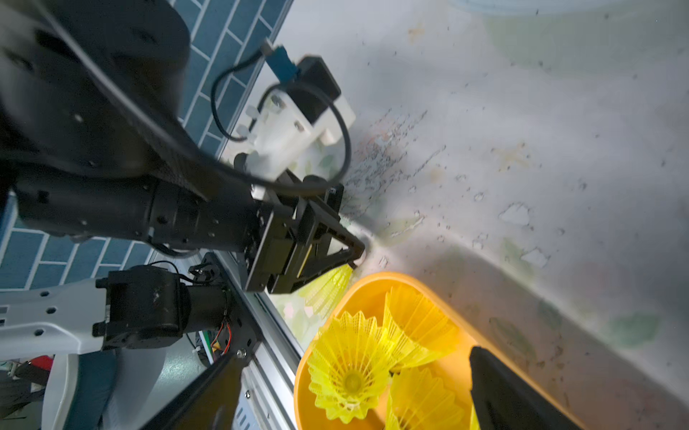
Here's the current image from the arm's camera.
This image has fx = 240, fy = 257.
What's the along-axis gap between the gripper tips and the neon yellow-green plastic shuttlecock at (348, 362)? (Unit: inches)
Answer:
2.8
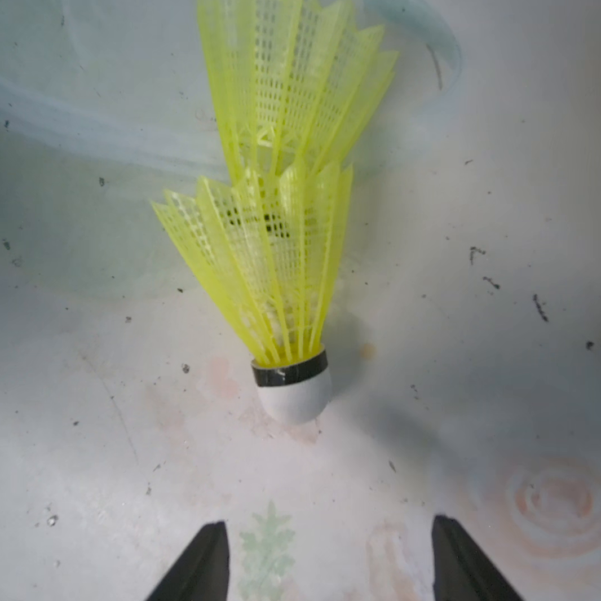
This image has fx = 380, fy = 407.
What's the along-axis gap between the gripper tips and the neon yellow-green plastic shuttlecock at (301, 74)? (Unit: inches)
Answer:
3.1
